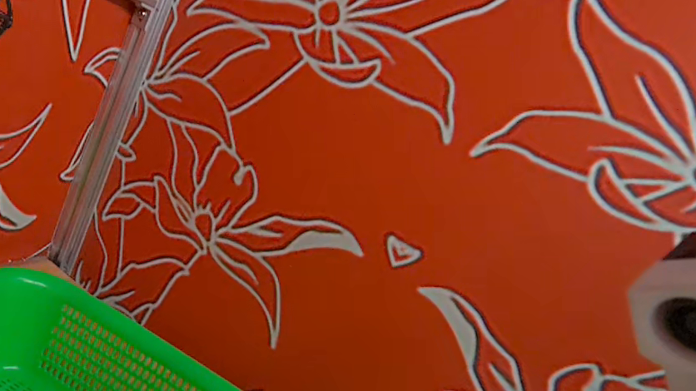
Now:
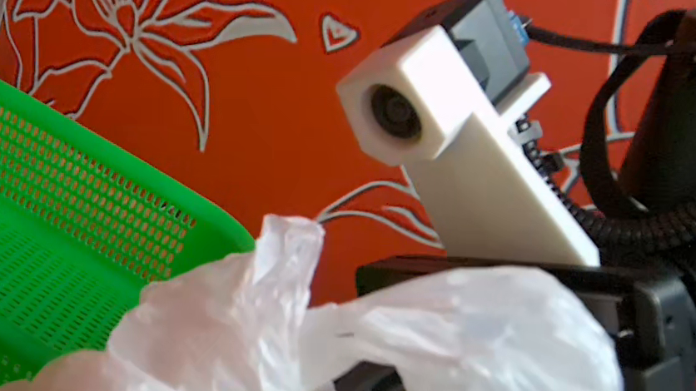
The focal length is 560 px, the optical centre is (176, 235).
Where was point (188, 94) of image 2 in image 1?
[260, 295]
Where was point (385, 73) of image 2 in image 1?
moved
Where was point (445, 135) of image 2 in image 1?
moved
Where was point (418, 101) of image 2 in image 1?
moved
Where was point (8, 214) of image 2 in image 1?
out of view
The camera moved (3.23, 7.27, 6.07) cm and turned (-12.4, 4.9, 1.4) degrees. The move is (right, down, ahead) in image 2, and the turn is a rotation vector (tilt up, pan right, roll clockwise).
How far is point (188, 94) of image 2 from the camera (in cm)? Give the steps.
In image 1: (260, 295)
Lens distortion: small, but non-square pixels can throw off triangulation
Depth by eye ≈ 69.3 cm
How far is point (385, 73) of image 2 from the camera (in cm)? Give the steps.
In image 1: it moved, so can't triangulate
Depth by eye ≈ 16.5 cm
